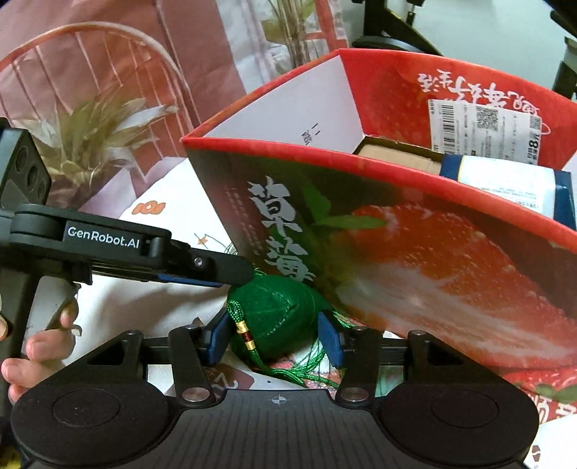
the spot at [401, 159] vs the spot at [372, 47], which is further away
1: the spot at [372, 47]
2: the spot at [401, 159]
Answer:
1
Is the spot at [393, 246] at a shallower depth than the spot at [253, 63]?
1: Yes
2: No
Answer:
1
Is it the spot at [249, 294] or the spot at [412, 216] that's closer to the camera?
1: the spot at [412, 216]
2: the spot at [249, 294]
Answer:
1
